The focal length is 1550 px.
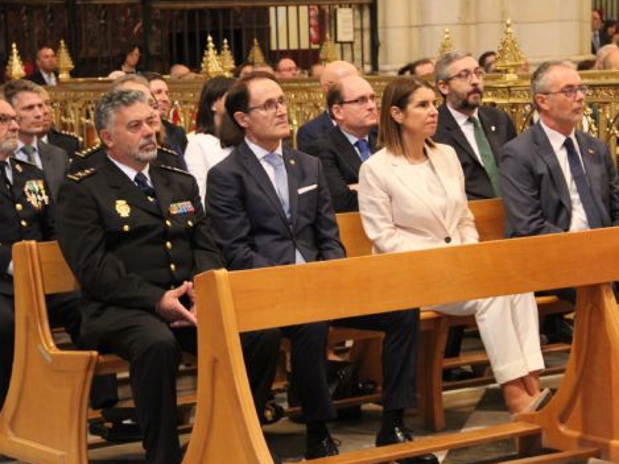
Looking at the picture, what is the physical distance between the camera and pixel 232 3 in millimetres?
13932

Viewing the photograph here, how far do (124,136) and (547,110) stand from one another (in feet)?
6.30

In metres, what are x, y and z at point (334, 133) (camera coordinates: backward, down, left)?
(-6.75, -0.43, -0.11)

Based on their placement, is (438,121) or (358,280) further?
(438,121)

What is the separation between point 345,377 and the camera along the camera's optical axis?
6.20 meters

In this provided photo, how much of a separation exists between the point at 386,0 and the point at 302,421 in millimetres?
9121

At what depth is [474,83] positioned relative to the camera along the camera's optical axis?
7.21 metres

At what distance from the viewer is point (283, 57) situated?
1479 centimetres

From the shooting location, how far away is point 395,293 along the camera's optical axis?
4.68 m

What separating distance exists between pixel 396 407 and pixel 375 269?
916mm

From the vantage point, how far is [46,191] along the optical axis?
20.9ft

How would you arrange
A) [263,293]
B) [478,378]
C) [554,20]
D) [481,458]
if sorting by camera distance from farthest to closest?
[554,20], [478,378], [481,458], [263,293]

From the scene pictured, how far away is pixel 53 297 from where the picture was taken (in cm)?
605

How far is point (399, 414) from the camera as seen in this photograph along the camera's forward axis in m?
5.43

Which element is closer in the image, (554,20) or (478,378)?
(478,378)

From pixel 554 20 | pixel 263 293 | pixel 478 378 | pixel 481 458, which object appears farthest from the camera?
pixel 554 20

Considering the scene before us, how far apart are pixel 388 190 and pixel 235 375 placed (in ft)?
5.99

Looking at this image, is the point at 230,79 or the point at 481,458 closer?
the point at 481,458

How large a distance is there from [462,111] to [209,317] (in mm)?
3055

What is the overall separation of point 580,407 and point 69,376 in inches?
68.5

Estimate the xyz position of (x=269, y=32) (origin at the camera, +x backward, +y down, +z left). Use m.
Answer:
(-14.74, -1.91, 0.38)

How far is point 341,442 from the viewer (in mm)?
5742

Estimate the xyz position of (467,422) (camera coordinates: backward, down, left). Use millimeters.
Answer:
(-6007, 739, -613)
